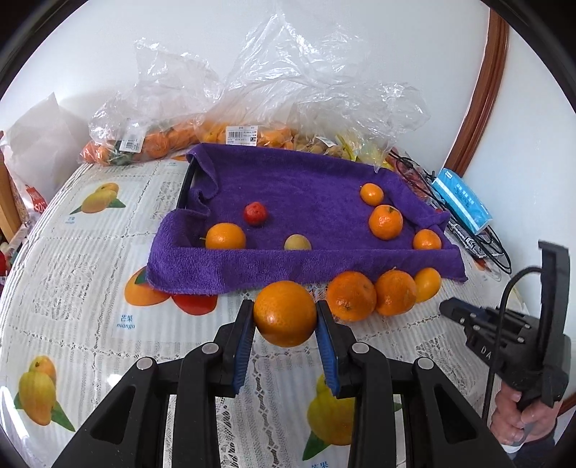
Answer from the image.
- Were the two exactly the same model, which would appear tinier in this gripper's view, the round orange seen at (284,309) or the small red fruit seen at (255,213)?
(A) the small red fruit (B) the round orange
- (A) the small red fruit
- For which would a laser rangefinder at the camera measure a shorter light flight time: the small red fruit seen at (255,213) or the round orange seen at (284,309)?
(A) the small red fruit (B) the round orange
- (B) the round orange
